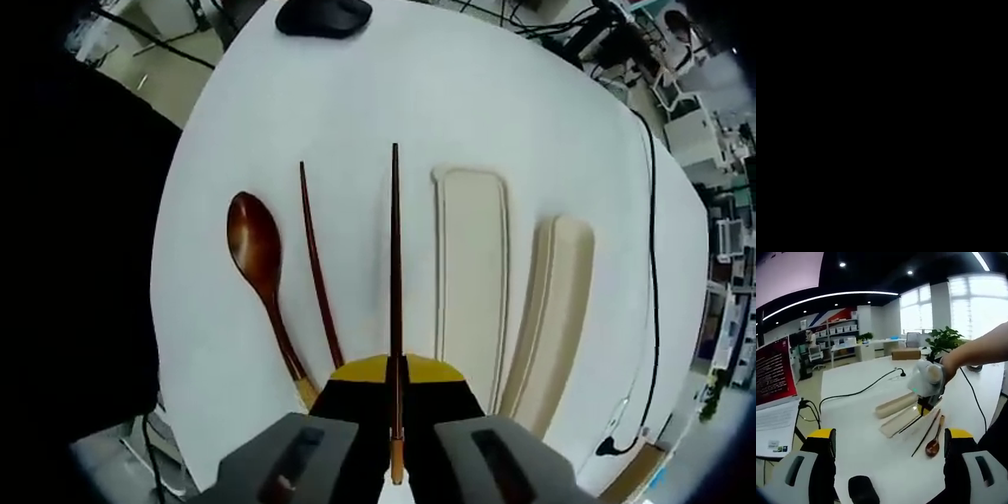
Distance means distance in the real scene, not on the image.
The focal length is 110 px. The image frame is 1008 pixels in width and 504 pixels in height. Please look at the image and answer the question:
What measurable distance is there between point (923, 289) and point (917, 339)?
6.183ft

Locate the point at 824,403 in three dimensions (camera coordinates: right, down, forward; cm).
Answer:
(-30.8, 13.0, 51.7)

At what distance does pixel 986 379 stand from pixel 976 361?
67.0 cm

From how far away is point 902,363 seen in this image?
101.0 cm

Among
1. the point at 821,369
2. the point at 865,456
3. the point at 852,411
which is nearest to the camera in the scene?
the point at 865,456

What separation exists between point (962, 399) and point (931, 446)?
32.3 cm

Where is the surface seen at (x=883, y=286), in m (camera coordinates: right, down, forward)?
(-0.077, -3.659, 3.333)

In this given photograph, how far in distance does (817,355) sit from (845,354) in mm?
1402

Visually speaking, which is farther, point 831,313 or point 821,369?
point 831,313

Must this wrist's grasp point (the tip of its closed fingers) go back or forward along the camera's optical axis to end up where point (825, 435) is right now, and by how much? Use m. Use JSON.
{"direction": "back", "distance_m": 0.037}

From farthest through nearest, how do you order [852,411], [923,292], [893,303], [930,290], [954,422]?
[893,303], [923,292], [930,290], [852,411], [954,422]

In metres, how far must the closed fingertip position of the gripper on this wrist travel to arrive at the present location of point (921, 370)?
0.12

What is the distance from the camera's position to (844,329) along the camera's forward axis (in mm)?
4834

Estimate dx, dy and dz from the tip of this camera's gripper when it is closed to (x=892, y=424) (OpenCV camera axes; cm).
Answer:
(2.3, 11.2, 24.3)

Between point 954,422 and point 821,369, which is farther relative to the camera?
point 821,369

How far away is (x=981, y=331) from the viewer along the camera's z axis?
5.151ft

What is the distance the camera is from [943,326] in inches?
98.00

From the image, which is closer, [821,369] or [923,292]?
[923,292]

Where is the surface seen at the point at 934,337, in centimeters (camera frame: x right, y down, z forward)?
(55.6, -43.7, 104.1)

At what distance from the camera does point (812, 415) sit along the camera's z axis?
1622mm

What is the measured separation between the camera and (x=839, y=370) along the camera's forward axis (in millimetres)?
998

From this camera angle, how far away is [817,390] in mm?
2409

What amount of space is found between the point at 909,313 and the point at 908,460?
446.0 centimetres

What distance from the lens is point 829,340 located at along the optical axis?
4726 millimetres

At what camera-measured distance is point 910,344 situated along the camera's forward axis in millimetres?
3101

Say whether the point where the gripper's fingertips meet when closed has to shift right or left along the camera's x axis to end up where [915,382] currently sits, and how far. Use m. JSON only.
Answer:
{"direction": "right", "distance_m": 0.057}

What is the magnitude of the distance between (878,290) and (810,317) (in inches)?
138.52
